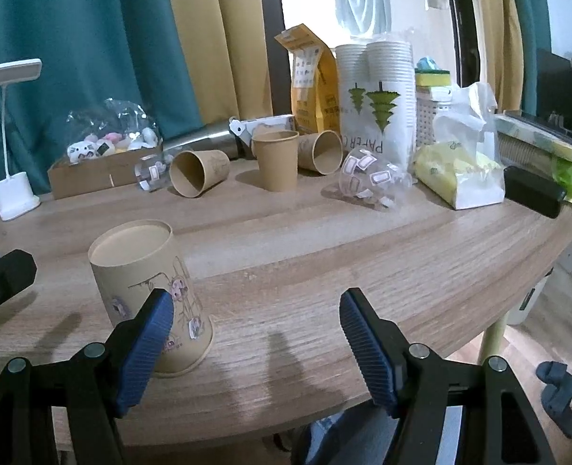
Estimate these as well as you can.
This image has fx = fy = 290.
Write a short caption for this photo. A robot gripper reaches over a wooden table scattered with cups and other items near a curtained window.
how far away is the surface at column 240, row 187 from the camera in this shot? Close to 453 mm.
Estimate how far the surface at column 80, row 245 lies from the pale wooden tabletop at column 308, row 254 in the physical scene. About 287 mm.
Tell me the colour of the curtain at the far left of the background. The curtain at the far left is teal.
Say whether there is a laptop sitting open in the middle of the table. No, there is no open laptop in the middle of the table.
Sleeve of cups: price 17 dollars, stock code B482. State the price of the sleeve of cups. 17 dollars
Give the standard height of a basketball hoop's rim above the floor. 10 feet (about 3.05 metres)
